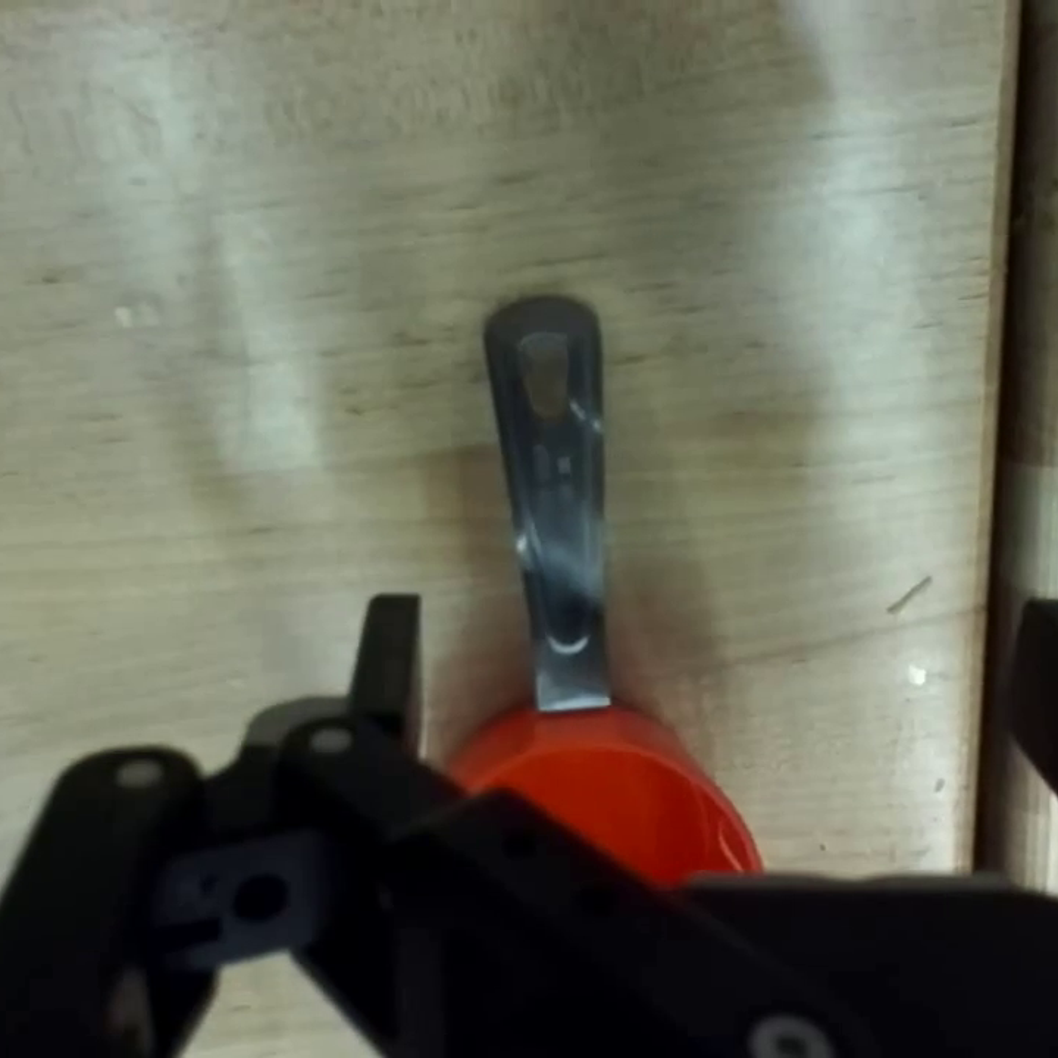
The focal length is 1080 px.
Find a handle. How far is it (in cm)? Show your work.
Position in the image: (545, 328)
Edges: (538, 297), (578, 708)
Size in pixels = √((578 - 538)² + (708 - 297)²) = 413 px
Real size ≈ 7.1 cm
Distance from the camera = focal length · real size / size in pixels = 1080 · 7.1 / 413 = 18.6 cm
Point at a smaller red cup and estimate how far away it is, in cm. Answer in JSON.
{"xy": [598, 766], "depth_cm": 19.7}
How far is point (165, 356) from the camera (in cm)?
18.9
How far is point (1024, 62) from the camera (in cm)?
18.4
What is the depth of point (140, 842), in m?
0.10
